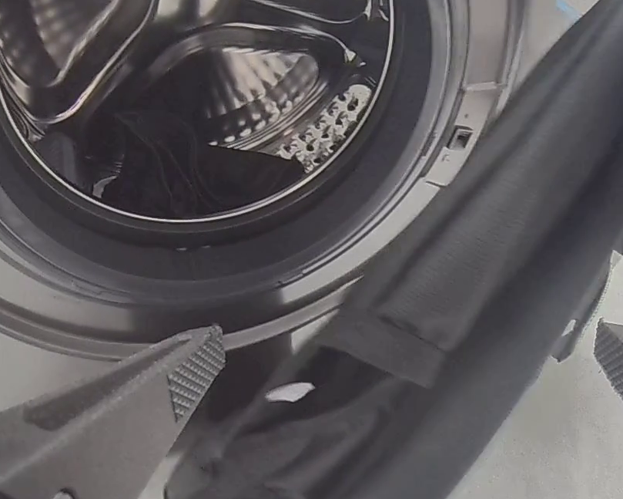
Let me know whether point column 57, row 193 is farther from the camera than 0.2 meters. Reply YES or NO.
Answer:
YES.
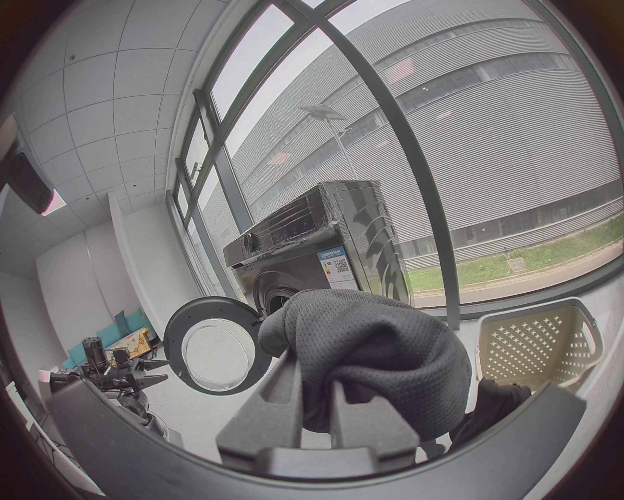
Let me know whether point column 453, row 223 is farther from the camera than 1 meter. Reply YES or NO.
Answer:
NO.
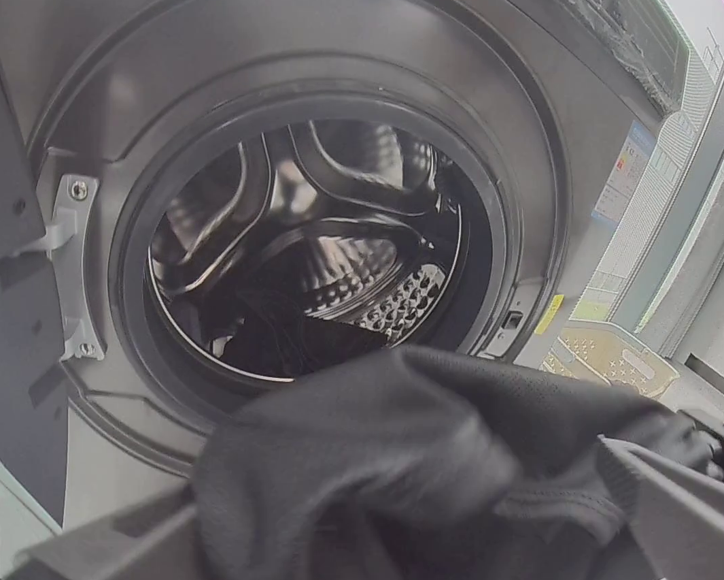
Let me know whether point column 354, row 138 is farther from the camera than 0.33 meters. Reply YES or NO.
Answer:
YES.
